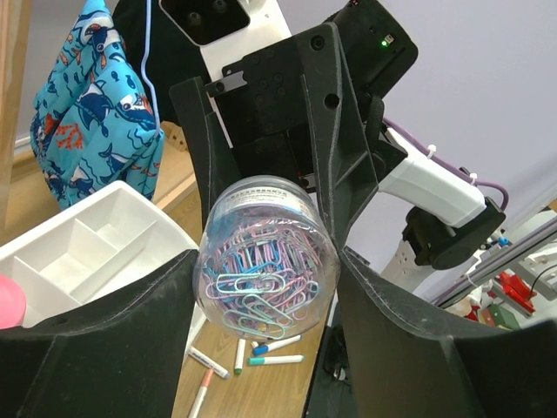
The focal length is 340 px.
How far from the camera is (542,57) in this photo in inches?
25.88

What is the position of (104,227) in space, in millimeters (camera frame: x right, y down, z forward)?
(-202, 17, 388)

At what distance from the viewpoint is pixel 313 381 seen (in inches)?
25.93

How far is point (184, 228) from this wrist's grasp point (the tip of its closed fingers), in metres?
0.622

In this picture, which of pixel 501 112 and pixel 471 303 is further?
pixel 471 303

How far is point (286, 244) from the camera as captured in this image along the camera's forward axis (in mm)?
125

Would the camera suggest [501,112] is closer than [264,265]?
No

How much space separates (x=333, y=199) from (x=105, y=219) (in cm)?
31.1

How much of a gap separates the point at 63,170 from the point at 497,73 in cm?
80.2

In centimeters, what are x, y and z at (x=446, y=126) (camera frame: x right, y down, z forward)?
(37.5, -19.5, 76.4)

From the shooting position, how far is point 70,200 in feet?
1.514

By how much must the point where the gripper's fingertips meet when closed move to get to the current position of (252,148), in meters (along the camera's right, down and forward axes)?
(-0.012, -0.062, 0.081)

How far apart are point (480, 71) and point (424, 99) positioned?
116mm

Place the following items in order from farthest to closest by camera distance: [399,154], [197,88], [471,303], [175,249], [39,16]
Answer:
1. [471,303]
2. [39,16]
3. [175,249]
4. [399,154]
5. [197,88]

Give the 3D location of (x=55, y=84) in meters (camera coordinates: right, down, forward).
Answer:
(-0.291, -0.165, 0.435)

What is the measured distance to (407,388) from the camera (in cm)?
7.3

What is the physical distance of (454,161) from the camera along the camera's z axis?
0.799m

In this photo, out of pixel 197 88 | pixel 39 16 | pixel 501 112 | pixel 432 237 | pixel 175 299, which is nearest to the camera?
pixel 175 299

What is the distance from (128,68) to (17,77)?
0.131 m

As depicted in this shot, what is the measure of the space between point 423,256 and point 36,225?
0.618 metres

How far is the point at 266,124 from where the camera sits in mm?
221

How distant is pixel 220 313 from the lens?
0.130 metres

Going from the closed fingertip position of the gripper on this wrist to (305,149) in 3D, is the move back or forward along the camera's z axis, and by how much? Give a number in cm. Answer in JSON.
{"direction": "forward", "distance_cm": 8.4}

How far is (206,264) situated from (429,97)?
76.0 centimetres

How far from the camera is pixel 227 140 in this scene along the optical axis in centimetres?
24.1

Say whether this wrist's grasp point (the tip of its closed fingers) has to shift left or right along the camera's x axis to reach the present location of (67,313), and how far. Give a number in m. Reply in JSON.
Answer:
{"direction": "left", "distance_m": 0.043}
